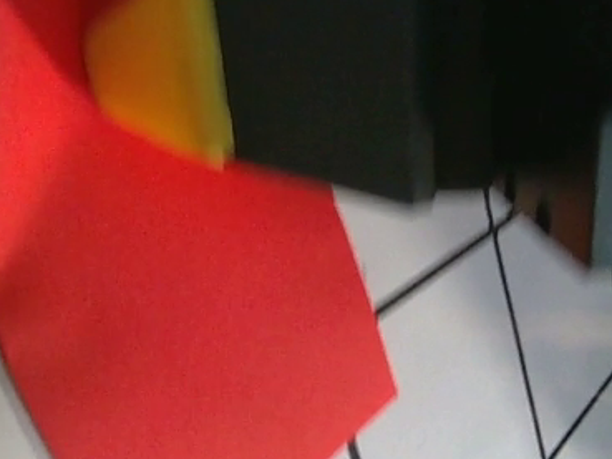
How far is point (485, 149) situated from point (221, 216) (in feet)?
0.208

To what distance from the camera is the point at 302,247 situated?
0.567ft

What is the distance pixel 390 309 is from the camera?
199 millimetres

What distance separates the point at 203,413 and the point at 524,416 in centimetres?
15.6

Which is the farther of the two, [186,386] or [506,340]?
[506,340]

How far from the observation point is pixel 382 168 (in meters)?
0.112

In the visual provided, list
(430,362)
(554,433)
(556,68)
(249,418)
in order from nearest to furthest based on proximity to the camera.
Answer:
(556,68) < (249,418) < (430,362) < (554,433)

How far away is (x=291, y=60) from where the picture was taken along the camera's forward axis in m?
0.107

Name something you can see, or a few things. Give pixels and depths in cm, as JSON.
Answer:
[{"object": "paper", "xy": [170, 320], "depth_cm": 14.2}]

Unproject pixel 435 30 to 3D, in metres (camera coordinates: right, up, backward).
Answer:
(0.021, 0.032, -0.110)

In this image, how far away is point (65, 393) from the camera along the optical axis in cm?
12.2

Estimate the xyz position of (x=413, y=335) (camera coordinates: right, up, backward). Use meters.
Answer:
(0.033, -0.033, -0.206)

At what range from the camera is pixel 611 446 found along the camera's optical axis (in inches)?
12.35

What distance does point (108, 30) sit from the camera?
121mm

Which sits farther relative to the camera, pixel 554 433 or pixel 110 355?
pixel 554 433

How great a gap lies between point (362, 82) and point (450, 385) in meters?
0.140

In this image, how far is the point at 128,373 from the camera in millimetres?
133

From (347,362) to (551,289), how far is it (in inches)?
5.16
